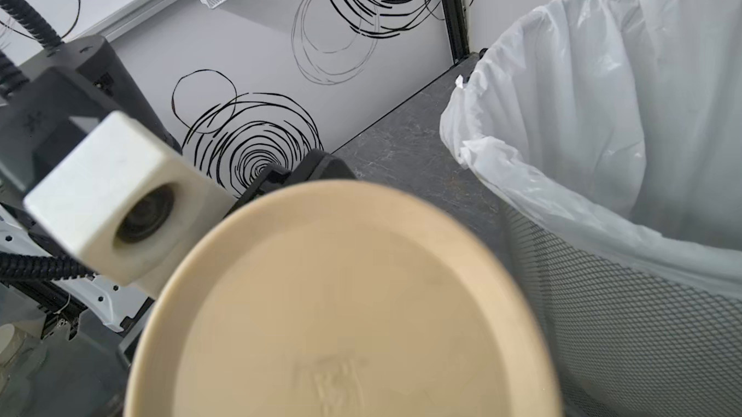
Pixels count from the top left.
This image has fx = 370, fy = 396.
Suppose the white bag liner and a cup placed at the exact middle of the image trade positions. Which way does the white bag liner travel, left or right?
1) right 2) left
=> 2) left
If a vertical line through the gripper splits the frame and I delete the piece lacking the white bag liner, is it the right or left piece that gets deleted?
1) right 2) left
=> 2) left
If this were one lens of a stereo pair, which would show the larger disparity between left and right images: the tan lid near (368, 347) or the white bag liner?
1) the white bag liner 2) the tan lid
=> 2) the tan lid
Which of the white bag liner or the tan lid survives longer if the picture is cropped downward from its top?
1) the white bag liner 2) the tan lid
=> 2) the tan lid
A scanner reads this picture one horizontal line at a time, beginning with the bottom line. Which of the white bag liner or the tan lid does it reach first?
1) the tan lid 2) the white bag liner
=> 1) the tan lid
